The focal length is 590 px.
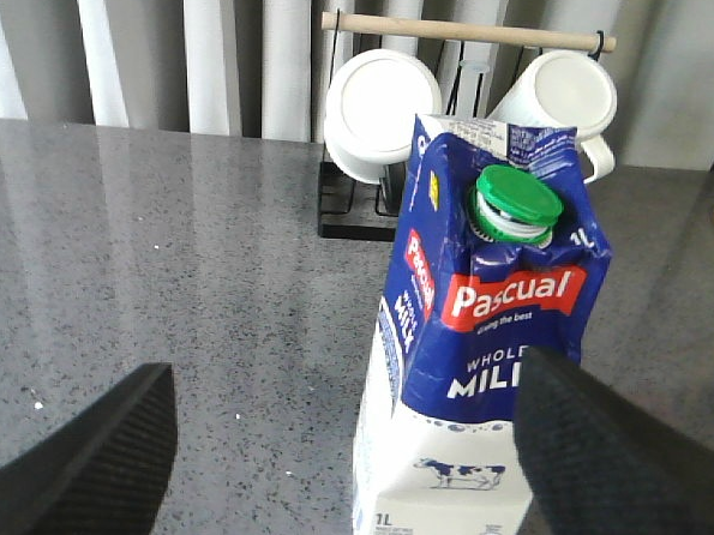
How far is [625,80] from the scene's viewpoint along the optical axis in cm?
69.7

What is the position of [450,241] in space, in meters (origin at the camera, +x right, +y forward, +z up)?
(0.030, 0.191, 0.008)

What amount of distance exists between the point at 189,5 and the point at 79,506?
0.617 meters

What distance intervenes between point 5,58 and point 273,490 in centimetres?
55.9

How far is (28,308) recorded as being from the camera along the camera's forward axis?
0.410 meters

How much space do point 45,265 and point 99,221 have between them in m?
0.070

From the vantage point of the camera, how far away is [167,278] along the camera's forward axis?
452 mm

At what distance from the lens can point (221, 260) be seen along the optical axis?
1.567 feet

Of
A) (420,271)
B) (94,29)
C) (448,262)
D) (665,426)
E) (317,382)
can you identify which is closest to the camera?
(665,426)

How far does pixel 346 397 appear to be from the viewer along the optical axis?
373 millimetres

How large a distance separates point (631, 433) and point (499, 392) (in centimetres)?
14.7

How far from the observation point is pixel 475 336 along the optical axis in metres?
0.202

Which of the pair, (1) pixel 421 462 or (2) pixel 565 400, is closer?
(2) pixel 565 400

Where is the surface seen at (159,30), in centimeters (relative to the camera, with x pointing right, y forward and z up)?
(-21.3, 62.8, 25.5)

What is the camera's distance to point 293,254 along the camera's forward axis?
494 millimetres

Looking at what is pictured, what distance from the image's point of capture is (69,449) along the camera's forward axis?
0.077 meters

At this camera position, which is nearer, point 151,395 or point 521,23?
point 151,395

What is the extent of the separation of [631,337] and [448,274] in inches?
12.59

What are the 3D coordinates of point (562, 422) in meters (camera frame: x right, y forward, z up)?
(0.031, 0.091, -0.024)

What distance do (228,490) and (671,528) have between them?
0.281 meters

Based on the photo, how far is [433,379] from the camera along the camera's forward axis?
21.3 cm

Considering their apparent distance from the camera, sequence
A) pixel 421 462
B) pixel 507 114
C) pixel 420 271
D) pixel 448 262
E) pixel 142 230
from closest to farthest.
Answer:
pixel 448 262, pixel 420 271, pixel 421 462, pixel 507 114, pixel 142 230

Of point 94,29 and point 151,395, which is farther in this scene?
point 94,29
